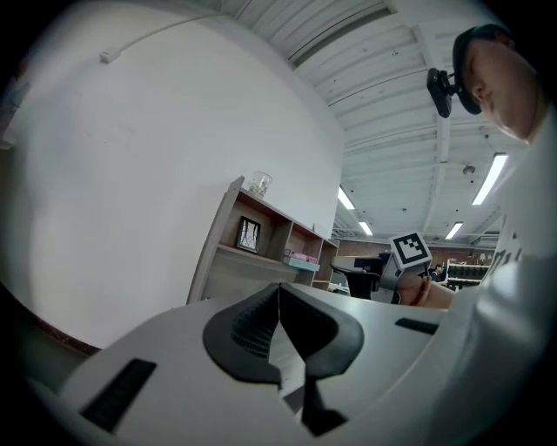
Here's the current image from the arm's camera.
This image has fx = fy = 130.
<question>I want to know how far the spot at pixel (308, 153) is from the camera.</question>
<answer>about 0.944 metres</answer>
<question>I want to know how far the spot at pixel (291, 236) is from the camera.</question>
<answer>about 0.814 metres</answer>
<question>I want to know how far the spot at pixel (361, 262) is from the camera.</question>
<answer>about 0.226 metres</answer>
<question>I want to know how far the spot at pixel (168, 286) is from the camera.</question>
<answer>about 0.394 metres</answer>
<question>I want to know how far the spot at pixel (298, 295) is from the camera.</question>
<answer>about 0.085 metres</answer>
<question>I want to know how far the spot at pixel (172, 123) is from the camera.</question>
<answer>about 0.382 metres</answer>
